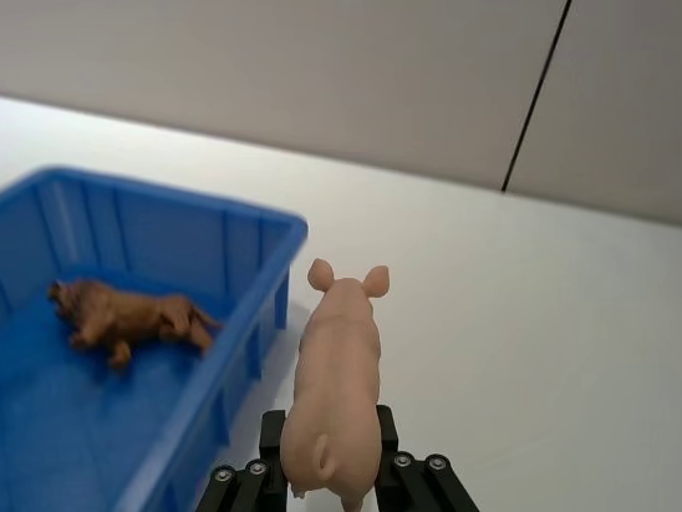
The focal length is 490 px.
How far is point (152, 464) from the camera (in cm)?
16.1
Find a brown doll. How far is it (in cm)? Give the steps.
Position in the image: (111, 318)
Edge pixels: (124, 366), (136, 293)
Size in the image = sqrt((136 - 124)^2 + (366 - 293)^2) = 74 px
Physical size ≈ 4.3 cm
Distance from the camera = focal length * physical size / size in the image = 490 * 4.3 / 74 = 28.5 cm
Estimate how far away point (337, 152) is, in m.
0.54
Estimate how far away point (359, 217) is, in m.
0.45
